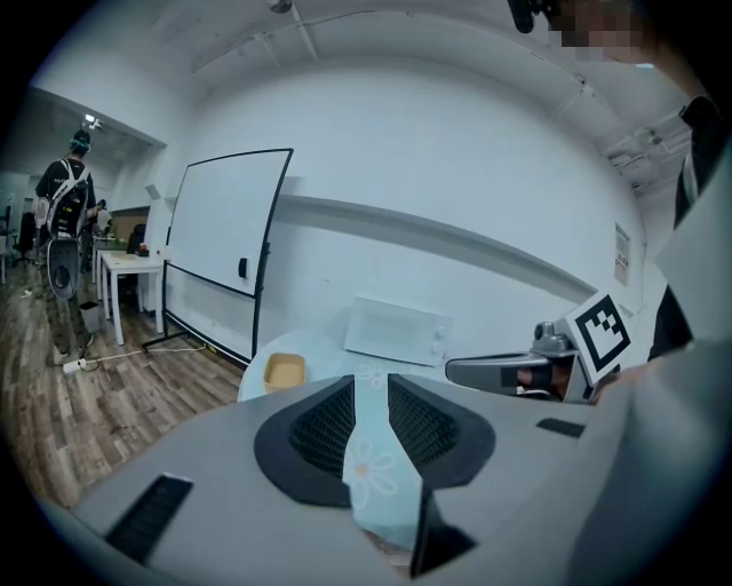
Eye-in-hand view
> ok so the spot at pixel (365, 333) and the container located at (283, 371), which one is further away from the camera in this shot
The spot at pixel (365, 333).
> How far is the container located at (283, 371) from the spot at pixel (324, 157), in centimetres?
Around 119.2 cm.
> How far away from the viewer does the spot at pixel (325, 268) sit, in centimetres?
Around 112.6 cm.
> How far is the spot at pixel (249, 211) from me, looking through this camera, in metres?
Around 0.842 m.
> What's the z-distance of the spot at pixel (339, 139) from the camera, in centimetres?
Around 89.4 cm.
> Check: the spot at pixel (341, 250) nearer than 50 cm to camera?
No.
